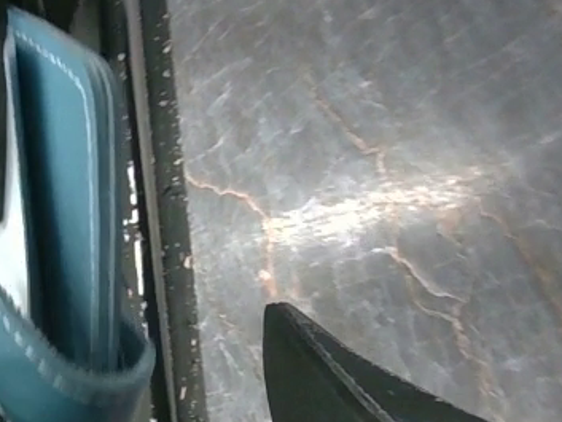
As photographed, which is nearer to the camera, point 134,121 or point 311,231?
point 311,231

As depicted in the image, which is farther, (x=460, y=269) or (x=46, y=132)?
(x=460, y=269)

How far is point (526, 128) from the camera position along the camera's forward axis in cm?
31.2

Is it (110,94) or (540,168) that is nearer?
(110,94)

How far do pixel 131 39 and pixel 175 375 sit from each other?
211mm

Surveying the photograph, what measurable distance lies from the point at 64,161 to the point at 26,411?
3.6 centimetres

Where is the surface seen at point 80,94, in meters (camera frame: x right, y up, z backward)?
(-0.027, 0.016, -0.089)

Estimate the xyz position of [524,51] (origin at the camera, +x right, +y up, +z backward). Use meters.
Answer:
(0.100, 0.067, -0.317)

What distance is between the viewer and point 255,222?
0.36 m

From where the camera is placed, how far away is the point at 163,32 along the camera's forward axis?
0.42m

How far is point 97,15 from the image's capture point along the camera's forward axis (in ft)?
1.45

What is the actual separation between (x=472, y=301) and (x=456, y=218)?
3.6cm

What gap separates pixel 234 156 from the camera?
0.38m

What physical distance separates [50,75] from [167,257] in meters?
0.30

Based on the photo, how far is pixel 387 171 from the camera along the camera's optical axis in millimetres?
336

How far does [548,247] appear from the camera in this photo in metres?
0.30

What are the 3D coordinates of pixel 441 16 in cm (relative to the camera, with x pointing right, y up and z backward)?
(7.1, 8.8, -33.7)

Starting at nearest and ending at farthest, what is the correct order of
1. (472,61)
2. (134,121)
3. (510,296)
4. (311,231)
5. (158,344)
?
(510,296) < (472,61) < (311,231) < (158,344) < (134,121)

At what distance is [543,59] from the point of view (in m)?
0.31

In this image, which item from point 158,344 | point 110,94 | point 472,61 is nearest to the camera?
point 110,94

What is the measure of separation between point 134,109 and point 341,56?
134mm

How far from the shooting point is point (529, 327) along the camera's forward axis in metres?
0.30
